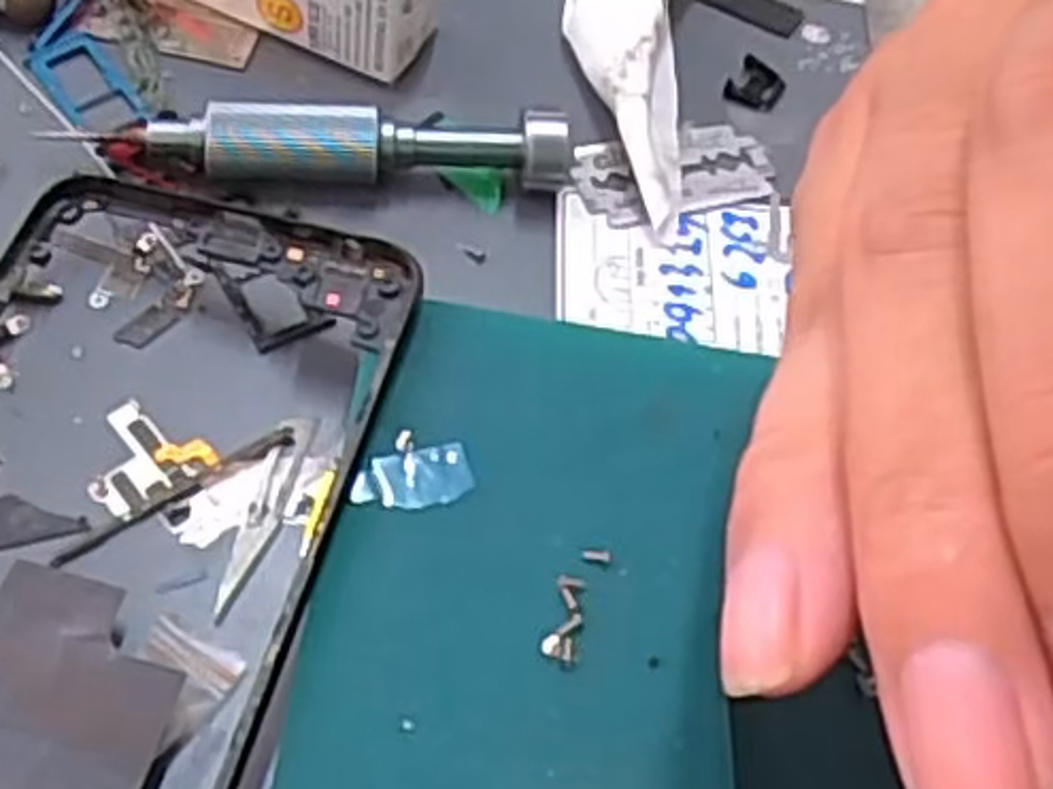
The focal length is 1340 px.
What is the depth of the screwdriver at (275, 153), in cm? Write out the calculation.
Edge pixels: (42, 136), (572, 146)
Real size across the line of sight ≈ 10.7 cm
Apparent size = √((572 - 42)² + (146 - 136)²) = 530 px
Distance = focal length · real size / apparent size = 1340 · 10.7 / 530 = 27.1 cm
